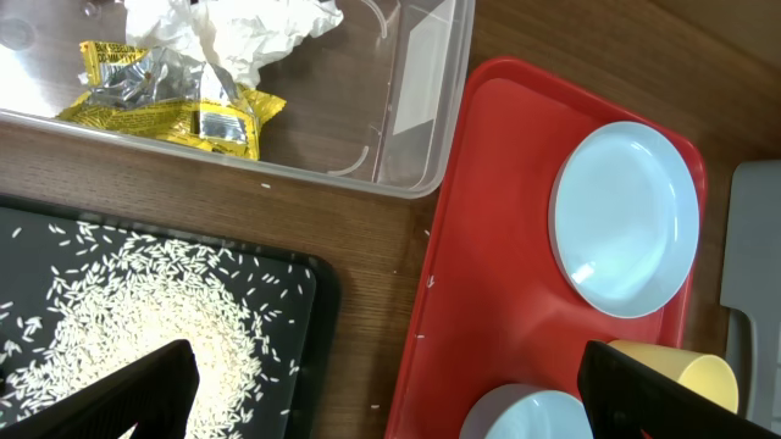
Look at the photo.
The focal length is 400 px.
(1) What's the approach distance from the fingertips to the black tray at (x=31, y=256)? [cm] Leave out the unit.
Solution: 13.0
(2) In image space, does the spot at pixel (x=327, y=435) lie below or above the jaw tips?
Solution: below
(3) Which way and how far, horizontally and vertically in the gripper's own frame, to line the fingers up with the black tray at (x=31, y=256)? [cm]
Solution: 21.6 to the left, 5.1 down
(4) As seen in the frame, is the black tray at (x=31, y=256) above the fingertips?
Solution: yes
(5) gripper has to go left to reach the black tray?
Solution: yes
